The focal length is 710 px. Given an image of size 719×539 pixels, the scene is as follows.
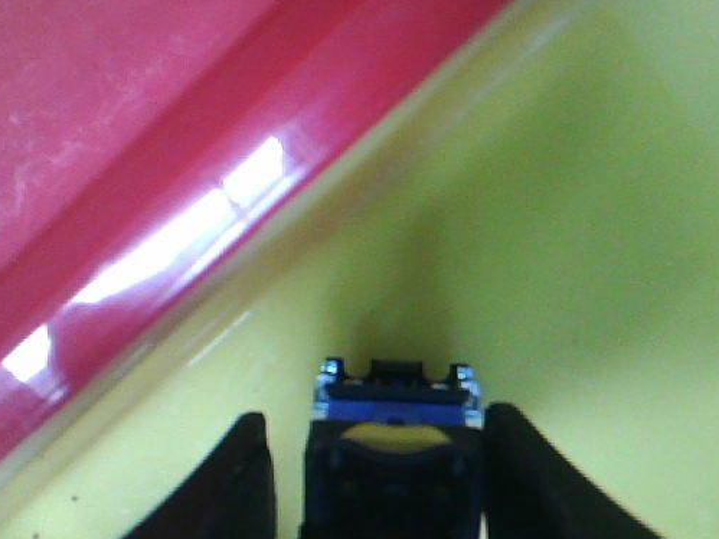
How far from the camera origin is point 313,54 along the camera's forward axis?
0.347 feet

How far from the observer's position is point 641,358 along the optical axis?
152 millimetres

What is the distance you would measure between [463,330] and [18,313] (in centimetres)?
8.5

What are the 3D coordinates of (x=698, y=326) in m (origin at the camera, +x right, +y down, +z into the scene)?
(0.072, 0.012, 0.150)

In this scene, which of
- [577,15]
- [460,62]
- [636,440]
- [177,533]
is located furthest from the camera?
[636,440]

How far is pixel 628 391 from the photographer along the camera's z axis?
15.4 cm

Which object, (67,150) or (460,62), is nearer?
(460,62)

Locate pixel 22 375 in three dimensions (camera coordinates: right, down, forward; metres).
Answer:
(-0.055, 0.017, 0.119)

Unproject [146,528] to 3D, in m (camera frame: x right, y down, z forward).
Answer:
(-0.024, 0.029, 0.081)

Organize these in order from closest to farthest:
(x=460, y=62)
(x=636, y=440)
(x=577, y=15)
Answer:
(x=460, y=62), (x=577, y=15), (x=636, y=440)

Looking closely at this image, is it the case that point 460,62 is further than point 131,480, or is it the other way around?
point 131,480

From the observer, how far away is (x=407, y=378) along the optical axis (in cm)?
12.3

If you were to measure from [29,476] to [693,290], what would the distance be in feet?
0.48

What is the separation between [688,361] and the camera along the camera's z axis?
0.500ft

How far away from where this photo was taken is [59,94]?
5.23 inches

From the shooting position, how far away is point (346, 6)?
10.5 cm

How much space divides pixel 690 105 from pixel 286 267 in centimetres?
8.5

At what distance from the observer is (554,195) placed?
0.465 feet

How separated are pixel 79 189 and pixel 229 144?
0.138ft

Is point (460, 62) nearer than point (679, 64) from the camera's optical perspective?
Yes

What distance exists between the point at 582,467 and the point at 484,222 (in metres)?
0.06

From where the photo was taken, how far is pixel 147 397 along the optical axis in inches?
5.94
